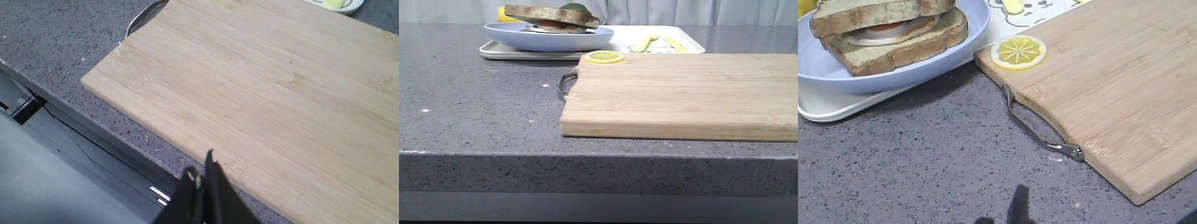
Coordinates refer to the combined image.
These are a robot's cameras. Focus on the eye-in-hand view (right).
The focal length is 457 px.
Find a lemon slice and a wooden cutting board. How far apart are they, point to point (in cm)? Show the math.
Lemon slice: at (1020, 51), depth ≈ 46.4 cm
Wooden cutting board: at (1158, 66), depth ≈ 43.1 cm
Offset in the image plane ≈ 13.0 cm
Depth offset = 46.4 - 43.1 = 3.3 cm
Straight-line distance = sqrt(offset in the image plane^2 + depth offset^2) = sqrt(13.0^2 + 3.3^2) = 13.4 cm
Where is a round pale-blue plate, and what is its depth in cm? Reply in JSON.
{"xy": [813, 61], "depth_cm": 50.0}
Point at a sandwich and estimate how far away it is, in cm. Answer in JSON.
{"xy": [892, 28], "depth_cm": 45.1}
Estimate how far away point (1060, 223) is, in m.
0.336
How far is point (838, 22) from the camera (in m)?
0.426
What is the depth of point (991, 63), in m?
0.457
